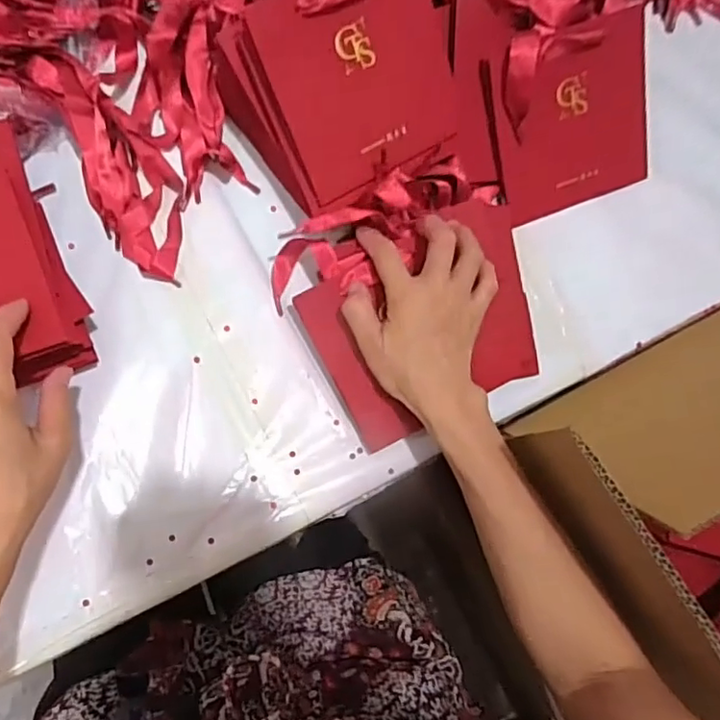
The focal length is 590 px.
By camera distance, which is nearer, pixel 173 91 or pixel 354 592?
pixel 173 91

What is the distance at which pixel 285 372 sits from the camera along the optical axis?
48.0 cm

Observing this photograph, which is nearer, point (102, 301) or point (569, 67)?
point (102, 301)

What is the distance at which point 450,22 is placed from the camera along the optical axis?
0.508m

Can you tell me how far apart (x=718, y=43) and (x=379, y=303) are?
45.6cm

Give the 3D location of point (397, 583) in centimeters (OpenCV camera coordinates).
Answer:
(3.5, 21.4, 55.9)

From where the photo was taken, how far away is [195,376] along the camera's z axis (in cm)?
46.4

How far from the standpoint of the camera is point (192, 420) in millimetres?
457

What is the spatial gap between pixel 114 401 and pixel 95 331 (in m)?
0.059

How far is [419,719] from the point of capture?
44.0 centimetres

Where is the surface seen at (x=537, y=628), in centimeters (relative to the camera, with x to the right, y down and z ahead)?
(12.0, 18.4, 40.7)

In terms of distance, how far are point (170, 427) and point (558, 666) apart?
0.324 metres

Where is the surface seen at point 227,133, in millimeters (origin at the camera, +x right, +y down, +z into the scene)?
(-114, -191, 512)

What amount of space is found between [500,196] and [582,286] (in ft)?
0.358

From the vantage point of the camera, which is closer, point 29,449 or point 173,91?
point 29,449

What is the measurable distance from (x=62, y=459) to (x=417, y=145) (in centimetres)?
35.2

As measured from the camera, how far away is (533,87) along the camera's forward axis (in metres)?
0.512

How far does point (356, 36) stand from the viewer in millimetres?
456

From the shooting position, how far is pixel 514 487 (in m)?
0.426

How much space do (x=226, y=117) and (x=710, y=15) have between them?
1.612ft

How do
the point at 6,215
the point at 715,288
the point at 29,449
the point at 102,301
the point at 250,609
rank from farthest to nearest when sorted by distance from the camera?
the point at 715,288 → the point at 250,609 → the point at 102,301 → the point at 6,215 → the point at 29,449

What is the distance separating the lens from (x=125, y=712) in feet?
1.515

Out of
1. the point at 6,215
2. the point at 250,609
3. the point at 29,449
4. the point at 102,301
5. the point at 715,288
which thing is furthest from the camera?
the point at 715,288
